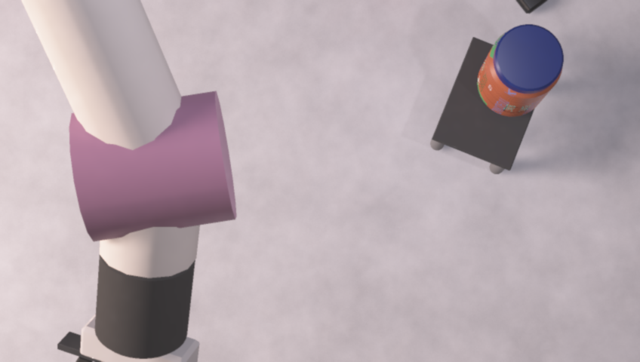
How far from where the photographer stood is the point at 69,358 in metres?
1.250

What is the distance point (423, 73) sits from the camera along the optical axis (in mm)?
1288

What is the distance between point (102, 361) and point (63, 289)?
329 mm

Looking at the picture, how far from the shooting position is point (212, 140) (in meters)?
0.820

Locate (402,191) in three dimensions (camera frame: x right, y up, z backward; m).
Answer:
(0.084, -0.010, -1.271)

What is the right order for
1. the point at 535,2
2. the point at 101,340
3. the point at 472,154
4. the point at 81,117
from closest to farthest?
the point at 81,117
the point at 101,340
the point at 472,154
the point at 535,2

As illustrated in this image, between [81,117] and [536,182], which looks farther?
[536,182]

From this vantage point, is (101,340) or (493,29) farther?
(493,29)

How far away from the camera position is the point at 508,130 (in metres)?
1.205

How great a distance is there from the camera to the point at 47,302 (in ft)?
4.126

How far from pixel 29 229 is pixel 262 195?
0.239m

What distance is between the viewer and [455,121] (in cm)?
120.6

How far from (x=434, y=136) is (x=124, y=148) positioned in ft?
1.487

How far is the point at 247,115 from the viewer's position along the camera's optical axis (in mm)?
1283

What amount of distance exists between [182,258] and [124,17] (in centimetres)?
17.9

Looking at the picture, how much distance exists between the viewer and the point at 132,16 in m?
0.801

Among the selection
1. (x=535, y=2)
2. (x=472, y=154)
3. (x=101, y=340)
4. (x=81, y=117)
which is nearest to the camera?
(x=81, y=117)

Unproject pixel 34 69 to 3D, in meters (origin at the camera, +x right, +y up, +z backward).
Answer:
(-0.296, 0.116, -1.290)

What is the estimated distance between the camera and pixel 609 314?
1.254 meters

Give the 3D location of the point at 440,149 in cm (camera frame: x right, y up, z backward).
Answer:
(12.3, 3.2, -127.6)

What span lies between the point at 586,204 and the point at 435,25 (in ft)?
0.789

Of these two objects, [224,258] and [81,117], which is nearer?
[81,117]

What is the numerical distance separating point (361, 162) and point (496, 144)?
5.83 inches
